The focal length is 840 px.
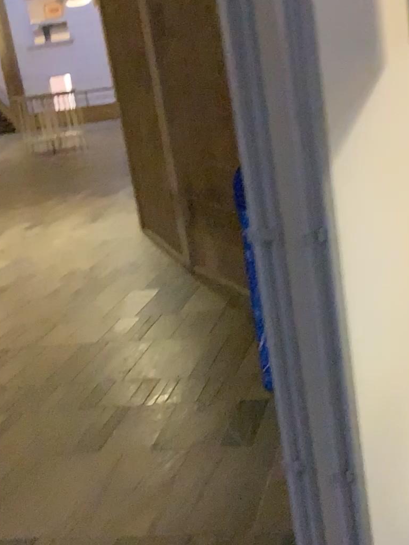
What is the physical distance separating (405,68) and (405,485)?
101 centimetres

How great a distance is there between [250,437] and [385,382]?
1375 millimetres

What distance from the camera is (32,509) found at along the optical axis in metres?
2.97

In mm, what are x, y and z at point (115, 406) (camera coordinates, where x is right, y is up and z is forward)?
(-399, -599, 3754)

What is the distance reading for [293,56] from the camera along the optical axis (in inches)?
70.4

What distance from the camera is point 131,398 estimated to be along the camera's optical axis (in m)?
3.81

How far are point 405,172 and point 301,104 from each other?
30 cm

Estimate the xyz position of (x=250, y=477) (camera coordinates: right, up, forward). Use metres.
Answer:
(0.16, -0.73, 2.95)

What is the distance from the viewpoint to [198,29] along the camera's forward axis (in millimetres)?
4776

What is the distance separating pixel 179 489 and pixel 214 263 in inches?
85.1

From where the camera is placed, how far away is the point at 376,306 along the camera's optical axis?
6.30 feet

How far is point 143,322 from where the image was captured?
472cm

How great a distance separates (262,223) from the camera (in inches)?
74.8

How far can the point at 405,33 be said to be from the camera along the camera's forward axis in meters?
1.85

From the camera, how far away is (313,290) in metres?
1.91

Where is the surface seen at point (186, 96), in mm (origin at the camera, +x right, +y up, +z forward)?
(-104, 1043, 5060)
